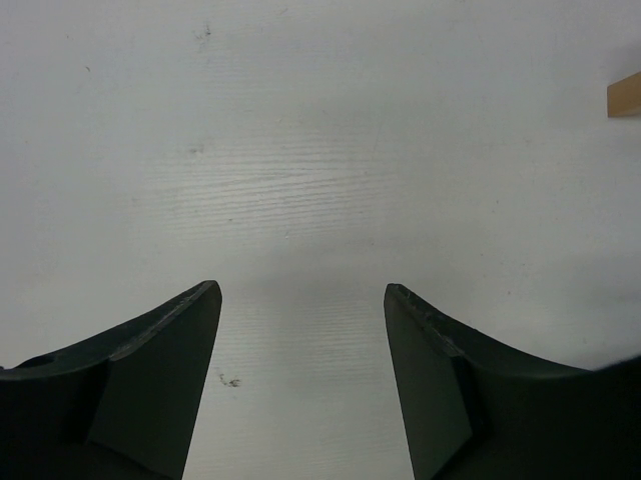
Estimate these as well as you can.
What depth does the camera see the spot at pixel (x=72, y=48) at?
11.6 inches
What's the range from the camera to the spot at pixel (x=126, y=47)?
11.7 inches
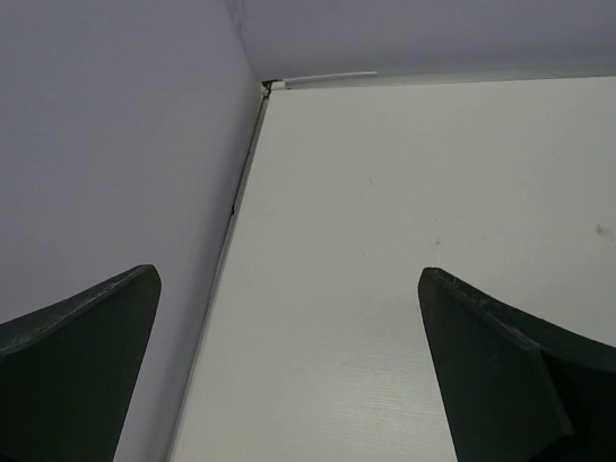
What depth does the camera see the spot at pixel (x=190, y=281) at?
24.4 inches
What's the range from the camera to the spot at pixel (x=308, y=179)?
26.3 inches
